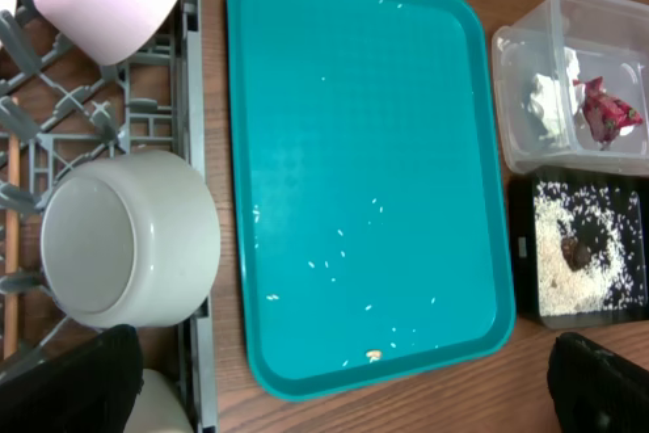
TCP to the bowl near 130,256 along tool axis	12.6 centimetres
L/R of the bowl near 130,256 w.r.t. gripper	left
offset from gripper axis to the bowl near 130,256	left by 12.0 centimetres, down by 6.1 centimetres
